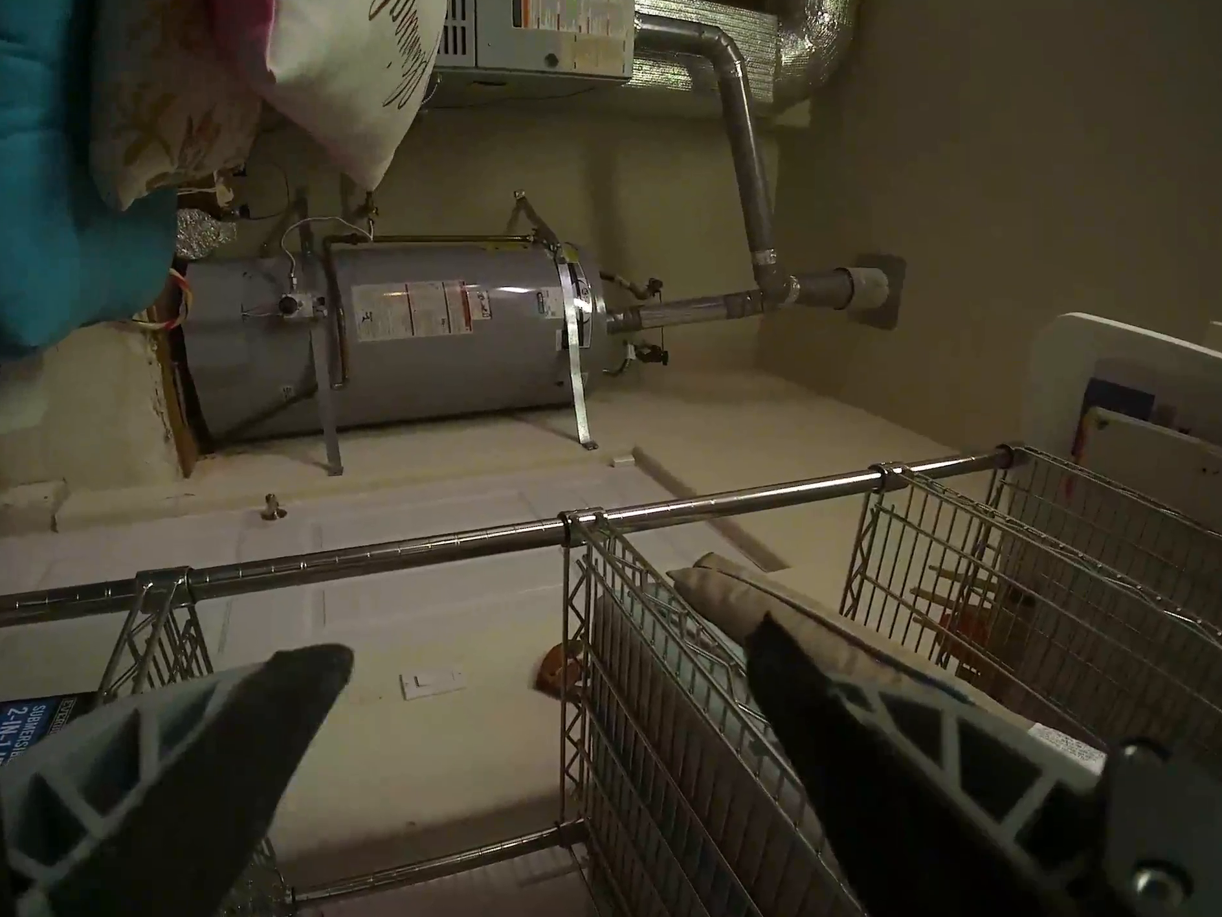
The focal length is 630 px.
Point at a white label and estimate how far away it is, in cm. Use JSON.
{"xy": [391, 312], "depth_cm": 200.5}
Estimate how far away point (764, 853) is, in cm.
36.6
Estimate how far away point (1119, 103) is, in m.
1.372
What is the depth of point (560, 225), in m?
2.587
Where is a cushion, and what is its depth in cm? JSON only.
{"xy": [23, 254], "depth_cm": 30.5}
